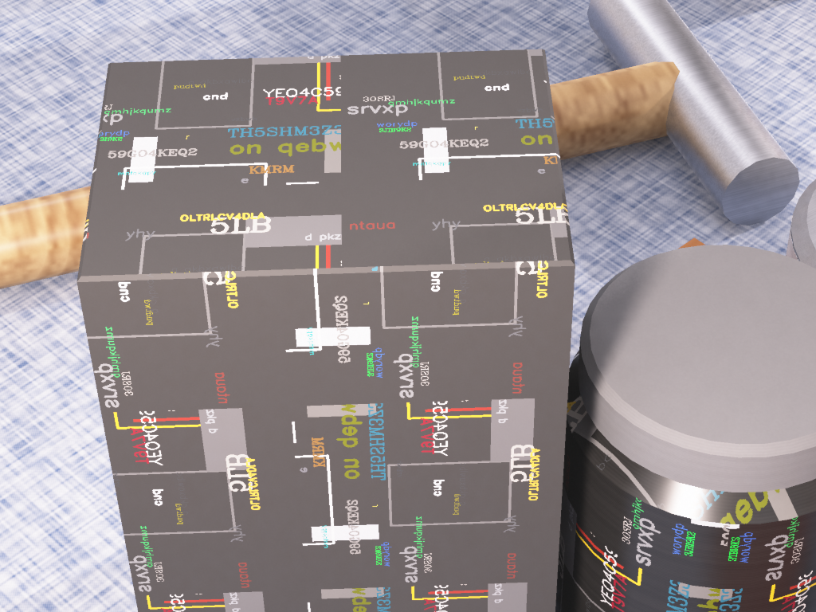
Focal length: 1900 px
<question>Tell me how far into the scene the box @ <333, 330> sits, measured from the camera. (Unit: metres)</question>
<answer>0.370 m.</answer>
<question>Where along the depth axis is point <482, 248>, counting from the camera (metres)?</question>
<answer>0.363 m.</answer>
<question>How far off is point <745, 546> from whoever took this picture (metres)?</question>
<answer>0.412 m.</answer>
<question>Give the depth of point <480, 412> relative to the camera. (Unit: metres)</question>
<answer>0.387 m.</answer>
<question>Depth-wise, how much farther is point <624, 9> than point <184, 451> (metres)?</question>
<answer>0.262 m.</answer>
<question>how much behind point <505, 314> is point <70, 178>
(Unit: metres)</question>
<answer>0.262 m.</answer>
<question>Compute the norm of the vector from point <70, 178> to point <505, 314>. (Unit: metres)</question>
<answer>0.296 m.</answer>
